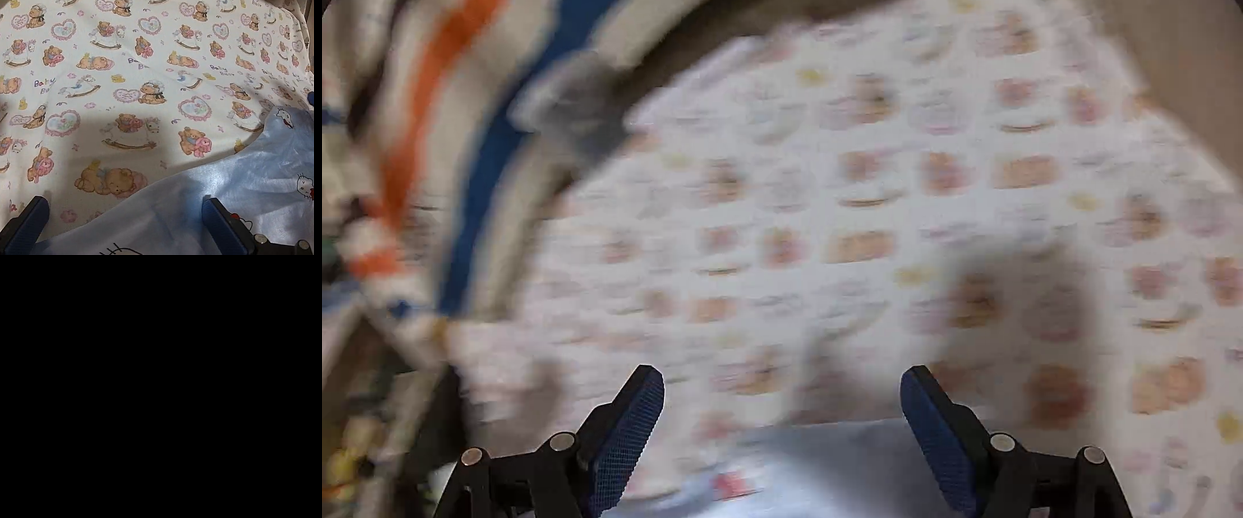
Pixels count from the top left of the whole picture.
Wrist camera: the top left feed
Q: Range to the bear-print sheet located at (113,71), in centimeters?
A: approximately 21.9 cm
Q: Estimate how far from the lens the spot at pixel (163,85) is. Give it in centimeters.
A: approximately 21.0 cm
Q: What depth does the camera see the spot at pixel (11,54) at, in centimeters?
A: approximately 18.3 cm
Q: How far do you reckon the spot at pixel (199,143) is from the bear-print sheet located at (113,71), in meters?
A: approximately 0.137 m
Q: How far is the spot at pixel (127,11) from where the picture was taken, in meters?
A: approximately 0.227 m
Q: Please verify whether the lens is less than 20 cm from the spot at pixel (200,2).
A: no
